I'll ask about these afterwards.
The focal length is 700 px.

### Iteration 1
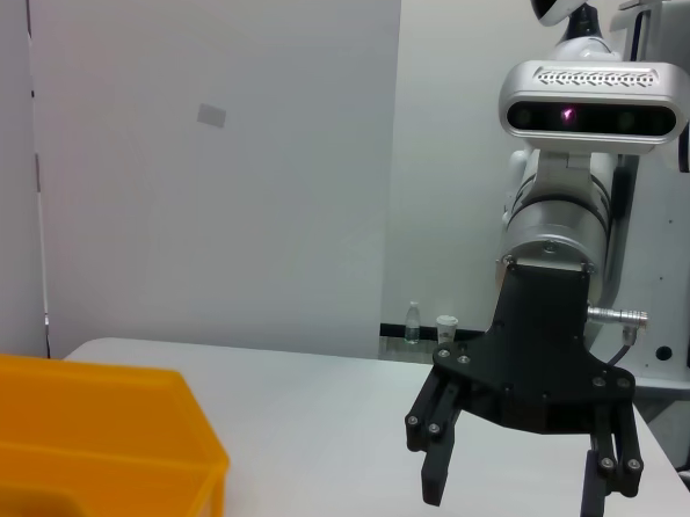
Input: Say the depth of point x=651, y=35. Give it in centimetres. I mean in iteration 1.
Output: 186.7cm

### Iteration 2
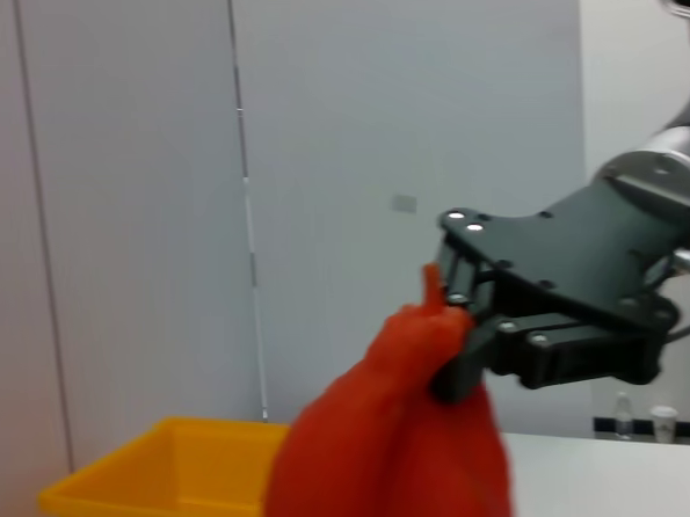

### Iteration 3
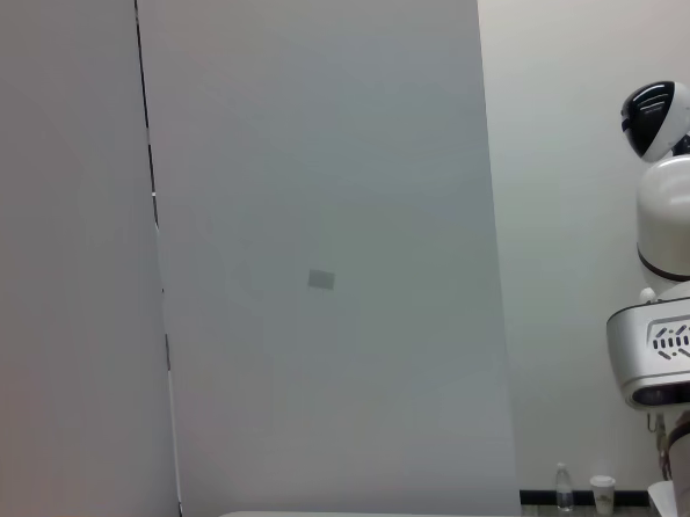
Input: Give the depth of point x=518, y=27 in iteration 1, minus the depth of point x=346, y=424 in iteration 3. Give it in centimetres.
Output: 173.6cm
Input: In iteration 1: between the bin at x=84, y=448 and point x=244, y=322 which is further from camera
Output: point x=244, y=322
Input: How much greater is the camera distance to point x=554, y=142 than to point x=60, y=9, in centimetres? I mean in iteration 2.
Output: 25.2cm
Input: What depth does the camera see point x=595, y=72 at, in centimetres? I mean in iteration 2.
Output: 248.8cm
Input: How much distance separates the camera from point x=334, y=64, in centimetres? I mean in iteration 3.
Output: 81.2cm
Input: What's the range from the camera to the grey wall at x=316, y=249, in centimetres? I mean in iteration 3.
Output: 82.6cm
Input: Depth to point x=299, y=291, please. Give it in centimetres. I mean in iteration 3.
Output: 83.2cm
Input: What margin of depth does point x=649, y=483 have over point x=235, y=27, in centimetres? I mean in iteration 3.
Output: 185.5cm
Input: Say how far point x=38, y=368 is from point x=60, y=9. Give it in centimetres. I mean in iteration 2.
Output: 26.8cm
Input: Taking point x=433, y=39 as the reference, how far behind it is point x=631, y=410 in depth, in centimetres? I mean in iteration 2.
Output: 209.5cm
